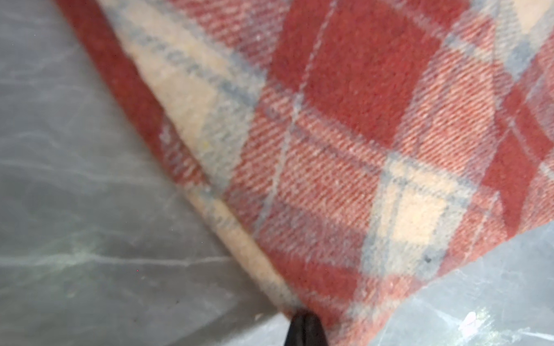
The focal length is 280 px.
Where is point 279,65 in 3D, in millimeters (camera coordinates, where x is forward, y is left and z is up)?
(70, -1, 25)

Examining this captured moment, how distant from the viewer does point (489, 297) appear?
0.488ft

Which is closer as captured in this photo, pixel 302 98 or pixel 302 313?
pixel 302 98

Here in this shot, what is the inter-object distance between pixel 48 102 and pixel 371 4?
83 mm

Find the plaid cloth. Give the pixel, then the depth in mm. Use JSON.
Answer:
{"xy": [370, 104], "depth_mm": 78}

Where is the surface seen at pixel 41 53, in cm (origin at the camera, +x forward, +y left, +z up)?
(7.1, 5.4, 2.6)

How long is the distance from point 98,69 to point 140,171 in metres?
0.026

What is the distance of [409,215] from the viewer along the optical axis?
0.306ft

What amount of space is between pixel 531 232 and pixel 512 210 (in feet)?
0.211

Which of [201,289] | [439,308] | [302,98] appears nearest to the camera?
[302,98]

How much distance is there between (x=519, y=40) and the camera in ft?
0.281

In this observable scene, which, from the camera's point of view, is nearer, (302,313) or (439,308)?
(302,313)

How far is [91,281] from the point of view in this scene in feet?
0.278

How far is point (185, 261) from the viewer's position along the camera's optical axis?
3.60 inches

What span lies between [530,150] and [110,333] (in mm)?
165

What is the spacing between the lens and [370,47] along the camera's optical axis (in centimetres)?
7.3

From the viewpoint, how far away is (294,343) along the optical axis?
0.255 ft

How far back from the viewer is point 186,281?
9.3 cm
